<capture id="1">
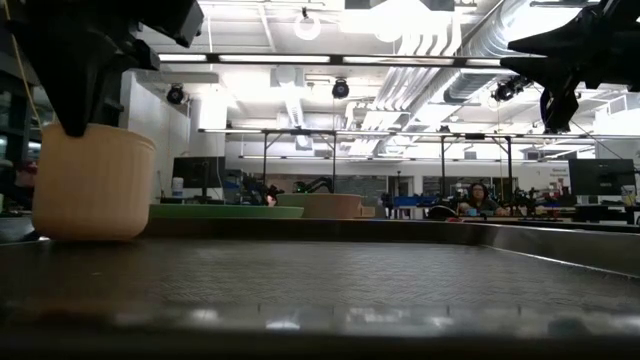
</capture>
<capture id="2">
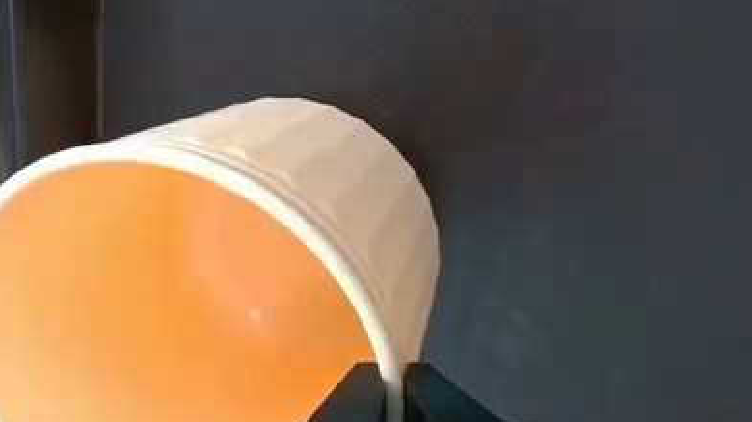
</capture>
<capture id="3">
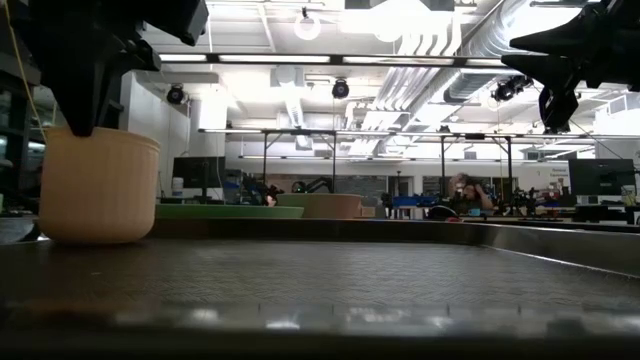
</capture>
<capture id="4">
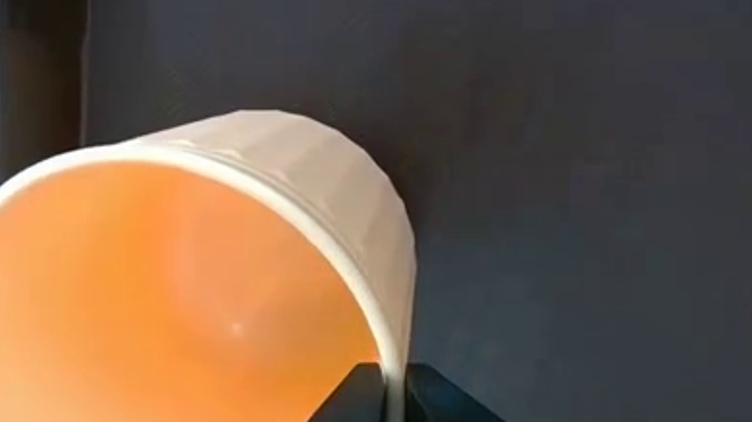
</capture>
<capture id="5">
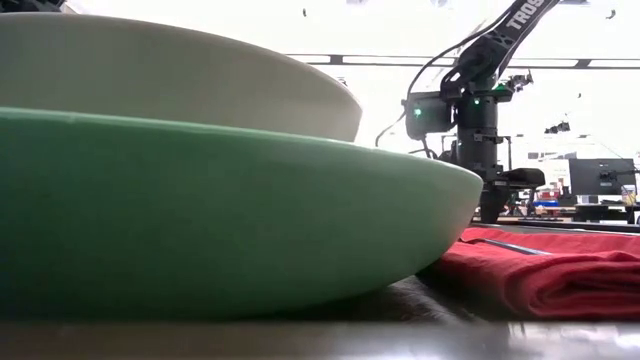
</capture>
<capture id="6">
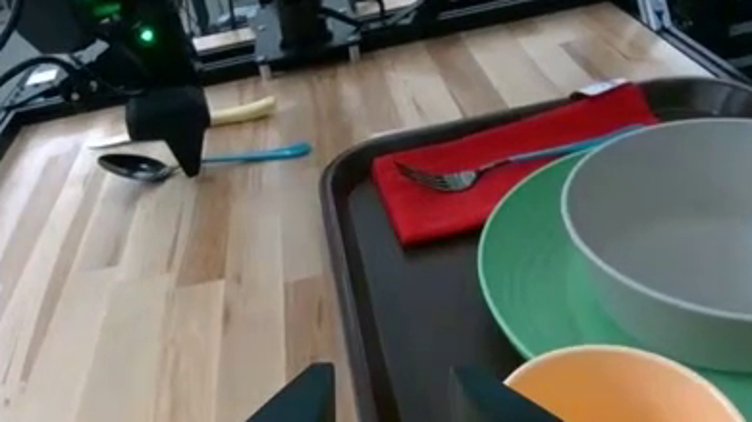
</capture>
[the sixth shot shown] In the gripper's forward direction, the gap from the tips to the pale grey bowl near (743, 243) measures 267 millimeters.
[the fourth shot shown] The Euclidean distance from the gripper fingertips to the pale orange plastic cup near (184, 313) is 75 millimeters.
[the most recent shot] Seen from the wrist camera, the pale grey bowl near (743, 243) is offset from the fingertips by 231 millimeters to the right.
